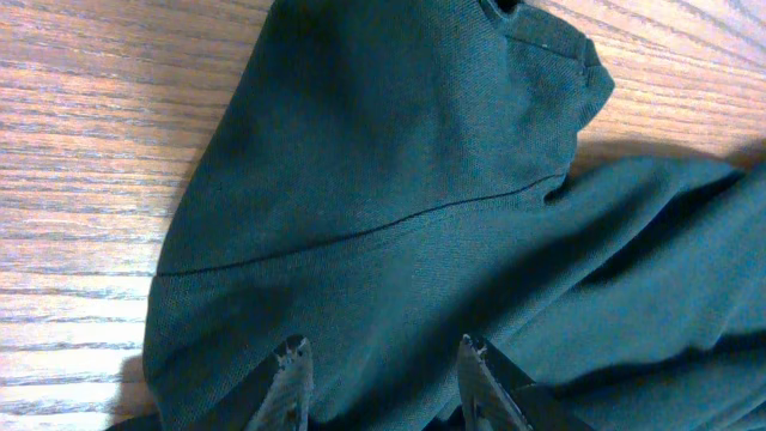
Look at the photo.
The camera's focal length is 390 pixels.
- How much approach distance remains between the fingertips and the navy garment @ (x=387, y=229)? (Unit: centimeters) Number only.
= 7.3
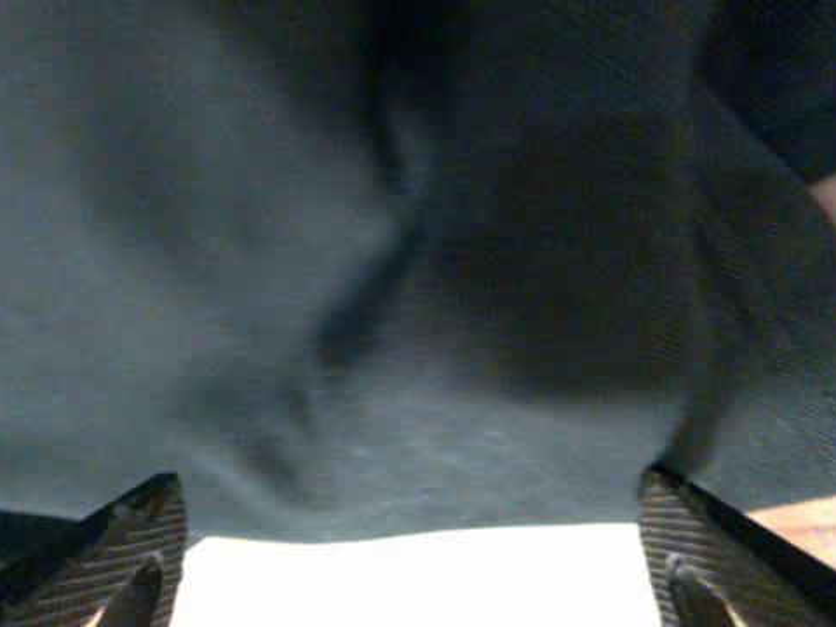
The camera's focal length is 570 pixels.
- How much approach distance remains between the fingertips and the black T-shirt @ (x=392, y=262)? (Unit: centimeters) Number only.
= 2.0
